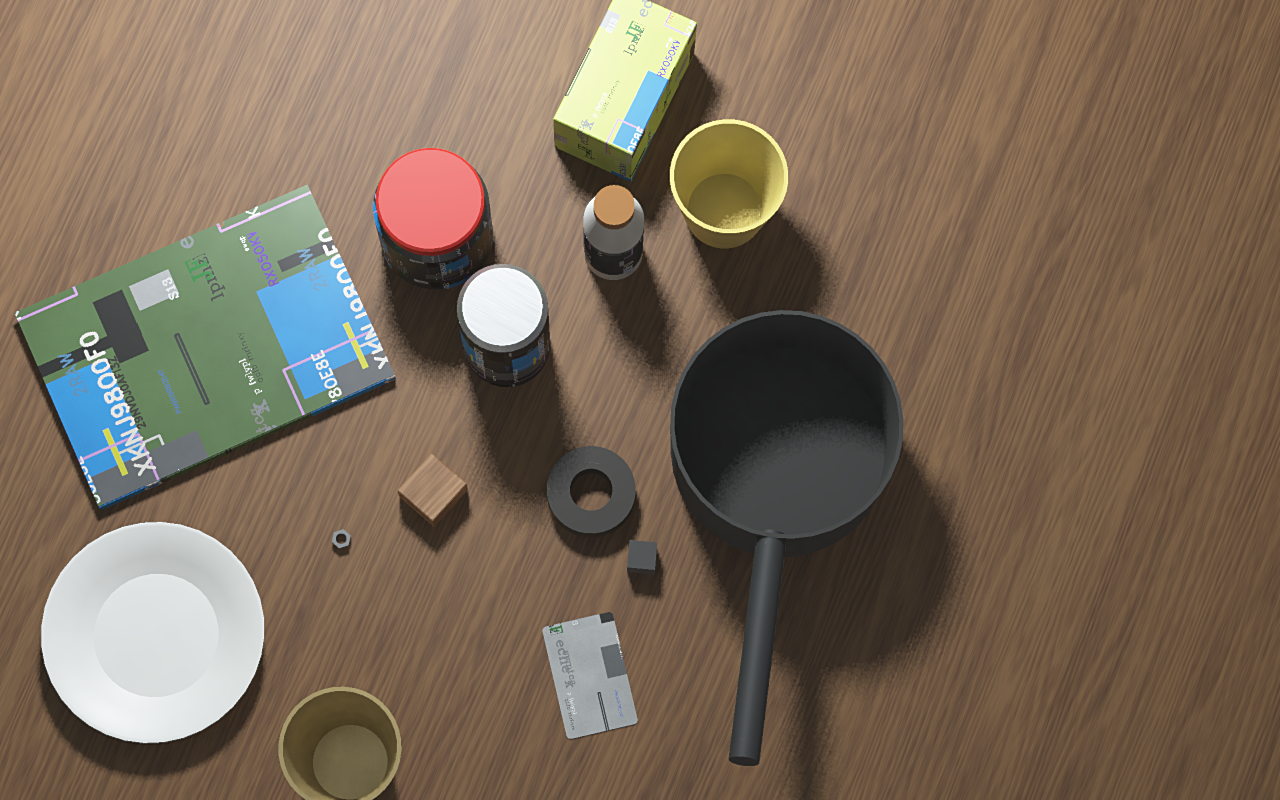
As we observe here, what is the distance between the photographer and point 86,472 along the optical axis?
2.371 meters

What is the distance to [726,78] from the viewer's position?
8.061 feet

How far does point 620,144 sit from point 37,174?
45.4cm

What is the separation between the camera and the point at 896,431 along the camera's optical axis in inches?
91.20

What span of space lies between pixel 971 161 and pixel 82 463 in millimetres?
717

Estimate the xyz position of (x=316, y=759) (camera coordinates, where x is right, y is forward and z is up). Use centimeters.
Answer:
(-23.9, 233.4, -26.5)

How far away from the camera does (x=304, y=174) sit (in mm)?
2436

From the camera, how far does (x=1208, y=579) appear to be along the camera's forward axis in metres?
2.376

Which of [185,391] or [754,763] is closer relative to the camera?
[754,763]

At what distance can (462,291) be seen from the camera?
90.30 inches

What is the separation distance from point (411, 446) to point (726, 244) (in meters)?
0.284

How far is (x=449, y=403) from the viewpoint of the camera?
2.398m

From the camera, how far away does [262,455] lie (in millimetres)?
2387

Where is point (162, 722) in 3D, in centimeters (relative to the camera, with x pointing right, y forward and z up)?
(-35.1, 232.7, -23.7)

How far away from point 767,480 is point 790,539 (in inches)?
4.16

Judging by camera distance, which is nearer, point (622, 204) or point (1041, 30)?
point (622, 204)

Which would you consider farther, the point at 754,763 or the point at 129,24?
the point at 129,24
